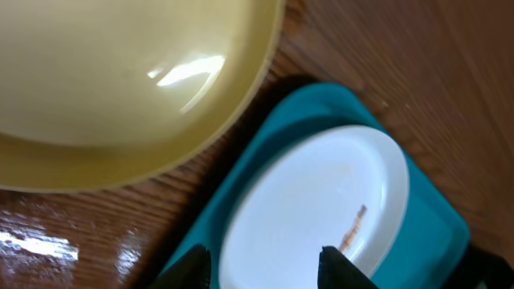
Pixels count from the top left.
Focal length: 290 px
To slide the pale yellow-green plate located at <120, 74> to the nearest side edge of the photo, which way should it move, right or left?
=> left
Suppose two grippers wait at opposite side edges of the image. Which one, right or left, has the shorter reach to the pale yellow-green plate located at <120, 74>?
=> left
